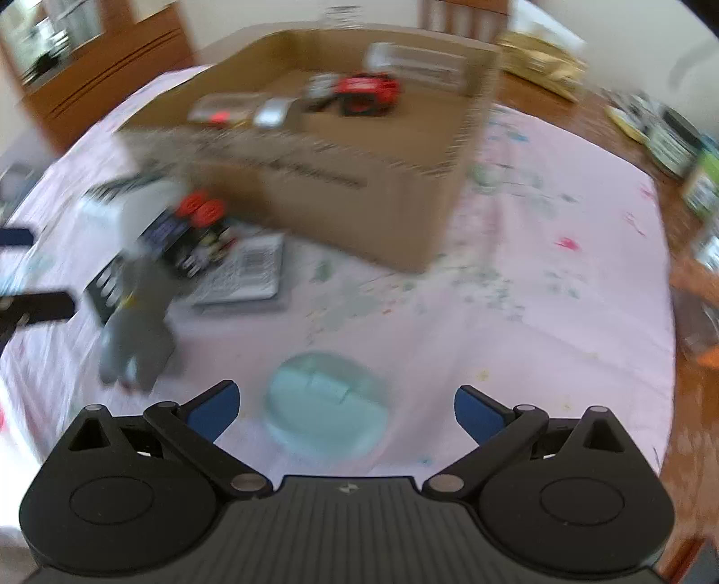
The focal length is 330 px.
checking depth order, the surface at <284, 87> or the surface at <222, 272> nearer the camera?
The surface at <222, 272> is nearer.
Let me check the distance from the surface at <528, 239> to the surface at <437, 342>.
That's roughly 0.105 m.
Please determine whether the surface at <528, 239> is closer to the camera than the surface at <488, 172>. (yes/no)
Yes
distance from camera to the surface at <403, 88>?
The camera is 0.281 m from the surface at <403, 88>.
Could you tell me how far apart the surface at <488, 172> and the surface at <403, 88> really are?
Estimated: 0.133 m.
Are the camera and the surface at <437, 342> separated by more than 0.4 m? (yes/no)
No
